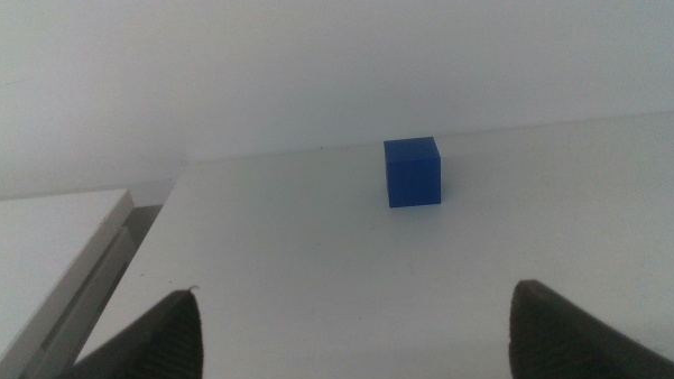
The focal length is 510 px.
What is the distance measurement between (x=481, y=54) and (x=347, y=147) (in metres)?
0.197

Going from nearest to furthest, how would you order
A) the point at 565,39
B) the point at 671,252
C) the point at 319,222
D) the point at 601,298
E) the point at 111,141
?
the point at 601,298 < the point at 671,252 < the point at 319,222 < the point at 565,39 < the point at 111,141

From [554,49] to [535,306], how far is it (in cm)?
56.6

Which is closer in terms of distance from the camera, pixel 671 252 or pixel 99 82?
pixel 671 252

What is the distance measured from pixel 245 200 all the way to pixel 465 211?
0.793 ft

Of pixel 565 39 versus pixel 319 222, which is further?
pixel 565 39

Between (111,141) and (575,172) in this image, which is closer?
(575,172)

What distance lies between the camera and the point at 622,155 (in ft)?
1.791

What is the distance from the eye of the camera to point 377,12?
1.890 ft

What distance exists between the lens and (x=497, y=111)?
632 millimetres

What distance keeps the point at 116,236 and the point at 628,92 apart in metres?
0.636

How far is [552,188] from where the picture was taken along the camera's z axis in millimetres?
508

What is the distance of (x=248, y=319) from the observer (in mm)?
401

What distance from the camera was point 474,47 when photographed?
593mm

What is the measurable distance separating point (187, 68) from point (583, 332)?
0.592m

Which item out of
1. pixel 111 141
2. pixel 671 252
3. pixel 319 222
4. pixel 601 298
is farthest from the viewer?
pixel 111 141

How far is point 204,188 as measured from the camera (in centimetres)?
60.8

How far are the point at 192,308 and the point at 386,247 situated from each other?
0.358 m

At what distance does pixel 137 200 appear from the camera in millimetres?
702

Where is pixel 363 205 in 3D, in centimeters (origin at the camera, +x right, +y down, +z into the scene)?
(2.8, 1.7, 52.9)

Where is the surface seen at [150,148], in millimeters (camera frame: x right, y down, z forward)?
(-241, -53, 664)

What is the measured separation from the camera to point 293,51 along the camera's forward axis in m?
0.599

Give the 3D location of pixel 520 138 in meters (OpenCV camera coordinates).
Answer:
(0.222, -0.062, 0.613)
